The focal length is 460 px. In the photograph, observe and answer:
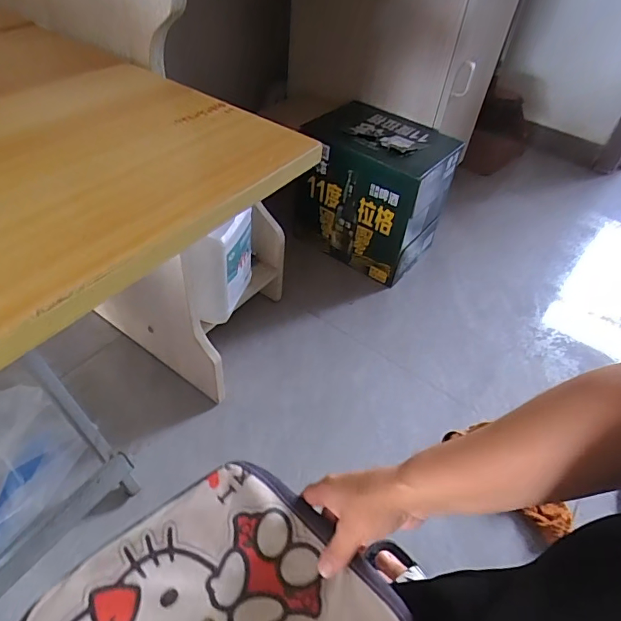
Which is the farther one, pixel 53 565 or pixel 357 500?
pixel 53 565

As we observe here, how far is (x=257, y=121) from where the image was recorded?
1.172ft

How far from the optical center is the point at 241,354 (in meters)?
0.849

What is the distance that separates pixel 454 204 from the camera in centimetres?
137.7

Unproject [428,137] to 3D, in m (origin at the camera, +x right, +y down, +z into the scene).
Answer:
(0.248, -0.365, 0.971)

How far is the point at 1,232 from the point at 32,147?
90 millimetres

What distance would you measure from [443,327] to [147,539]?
0.731 meters

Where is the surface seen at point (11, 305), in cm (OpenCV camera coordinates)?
(-13.5, -0.2, 20.9)

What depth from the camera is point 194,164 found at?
303 mm

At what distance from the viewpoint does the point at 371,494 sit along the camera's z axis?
385mm

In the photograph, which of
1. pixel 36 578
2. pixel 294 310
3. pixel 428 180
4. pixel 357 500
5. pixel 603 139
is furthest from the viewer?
pixel 603 139

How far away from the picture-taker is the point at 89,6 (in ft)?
1.418

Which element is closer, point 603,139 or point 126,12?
point 126,12

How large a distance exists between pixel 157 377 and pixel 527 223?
1.155m

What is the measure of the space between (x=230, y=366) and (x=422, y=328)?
1.348 feet

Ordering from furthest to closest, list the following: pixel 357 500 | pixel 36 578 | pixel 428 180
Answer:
1. pixel 428 180
2. pixel 36 578
3. pixel 357 500

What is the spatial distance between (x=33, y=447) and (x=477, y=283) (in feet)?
3.008

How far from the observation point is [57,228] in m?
0.248

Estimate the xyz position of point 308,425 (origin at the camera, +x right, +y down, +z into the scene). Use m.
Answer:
(-0.004, 0.200, 0.804)

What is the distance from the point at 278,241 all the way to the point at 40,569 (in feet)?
2.032

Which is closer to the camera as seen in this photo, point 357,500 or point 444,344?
point 357,500

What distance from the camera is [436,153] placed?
910 millimetres

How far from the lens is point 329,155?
95.0 cm
